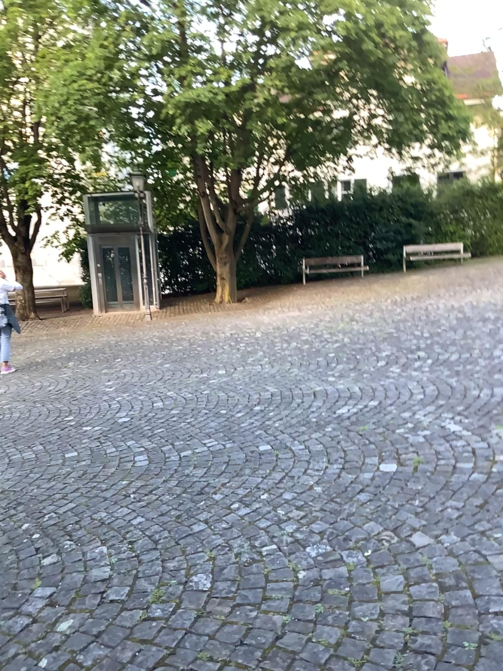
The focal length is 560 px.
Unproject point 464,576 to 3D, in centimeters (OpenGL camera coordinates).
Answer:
(82, -95, -213)

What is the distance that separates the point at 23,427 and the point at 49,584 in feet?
8.43

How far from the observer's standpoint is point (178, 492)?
3.15 m

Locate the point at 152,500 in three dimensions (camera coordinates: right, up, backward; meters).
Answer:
(-0.55, -0.96, -3.09)

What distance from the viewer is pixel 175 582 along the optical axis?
91.2 inches

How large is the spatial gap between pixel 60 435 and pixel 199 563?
239cm

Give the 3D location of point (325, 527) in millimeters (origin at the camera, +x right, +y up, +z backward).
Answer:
(348, -929, -2602)

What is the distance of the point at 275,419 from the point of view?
4203mm

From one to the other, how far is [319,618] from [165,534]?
0.97 meters

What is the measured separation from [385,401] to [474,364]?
1.15 metres

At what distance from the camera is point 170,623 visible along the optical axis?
206cm

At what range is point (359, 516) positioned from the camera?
104 inches

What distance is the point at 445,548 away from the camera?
7.59ft

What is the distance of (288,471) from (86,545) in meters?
1.18

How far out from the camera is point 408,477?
2.99 m

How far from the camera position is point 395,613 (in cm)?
198

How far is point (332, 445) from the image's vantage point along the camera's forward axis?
11.7 ft
